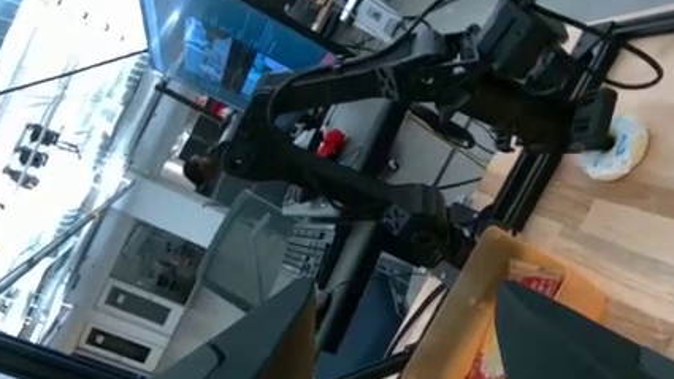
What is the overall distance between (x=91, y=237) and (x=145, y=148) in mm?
933

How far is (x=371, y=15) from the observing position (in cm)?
529.4

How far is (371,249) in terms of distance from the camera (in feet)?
3.602

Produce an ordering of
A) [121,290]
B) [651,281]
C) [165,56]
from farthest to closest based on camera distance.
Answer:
[121,290]
[165,56]
[651,281]

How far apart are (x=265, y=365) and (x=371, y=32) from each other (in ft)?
17.987

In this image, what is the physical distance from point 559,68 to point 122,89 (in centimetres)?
467.0

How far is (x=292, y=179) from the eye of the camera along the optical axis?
670mm

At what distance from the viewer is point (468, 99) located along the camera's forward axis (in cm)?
55.0

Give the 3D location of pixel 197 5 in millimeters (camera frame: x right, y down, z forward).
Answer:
(-262, -346, 998)

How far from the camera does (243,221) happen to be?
6.511 ft

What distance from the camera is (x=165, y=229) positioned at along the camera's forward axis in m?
4.861

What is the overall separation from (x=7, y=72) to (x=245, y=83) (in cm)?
320.3

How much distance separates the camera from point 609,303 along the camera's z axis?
0.523 metres

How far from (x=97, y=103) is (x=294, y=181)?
4.369m

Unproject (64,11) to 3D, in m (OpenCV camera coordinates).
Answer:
(-2.030, -1.320, 3.971)

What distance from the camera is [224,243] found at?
200.9cm

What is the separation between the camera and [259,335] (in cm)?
7.8

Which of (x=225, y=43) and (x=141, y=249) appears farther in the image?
(x=141, y=249)

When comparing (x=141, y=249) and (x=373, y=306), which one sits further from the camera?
(x=141, y=249)

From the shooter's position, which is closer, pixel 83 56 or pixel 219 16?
pixel 219 16

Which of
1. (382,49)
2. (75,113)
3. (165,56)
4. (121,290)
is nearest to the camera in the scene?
(382,49)

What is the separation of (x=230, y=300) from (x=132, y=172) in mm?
3146

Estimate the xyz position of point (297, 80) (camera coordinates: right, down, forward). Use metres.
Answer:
(-0.044, -0.123, 0.592)
